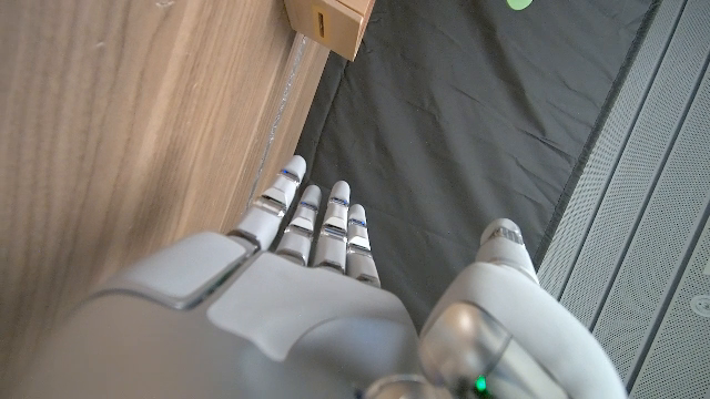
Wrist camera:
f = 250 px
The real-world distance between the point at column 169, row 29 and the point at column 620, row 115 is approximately 206.1 cm.
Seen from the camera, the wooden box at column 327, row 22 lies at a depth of 27.4 cm.
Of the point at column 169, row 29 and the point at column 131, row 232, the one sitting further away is the point at column 131, row 232.
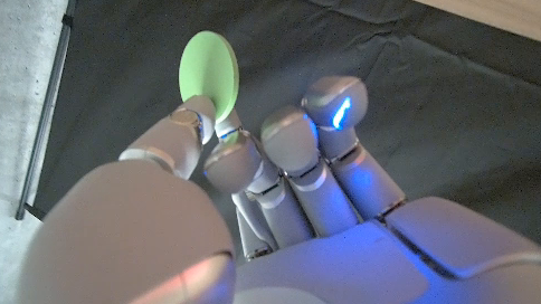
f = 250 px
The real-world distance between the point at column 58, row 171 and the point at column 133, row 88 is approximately 36.1 cm.
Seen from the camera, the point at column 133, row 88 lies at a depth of 64.3 cm.
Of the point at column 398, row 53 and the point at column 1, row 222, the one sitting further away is the point at column 1, row 222.
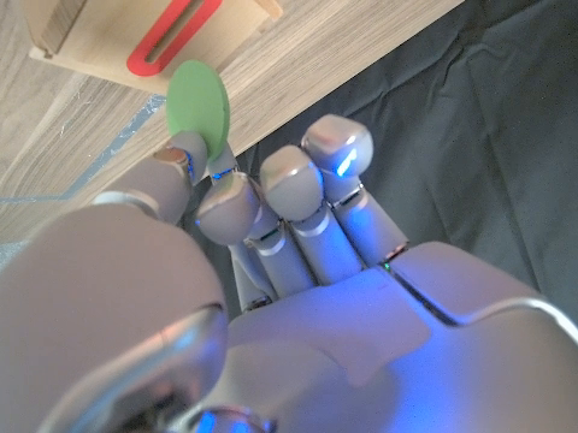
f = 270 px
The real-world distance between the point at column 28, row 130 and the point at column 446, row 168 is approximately 55.4 cm.
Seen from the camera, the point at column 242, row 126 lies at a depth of 47.2 cm.
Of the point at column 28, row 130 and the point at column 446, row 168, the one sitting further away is the point at column 446, row 168.
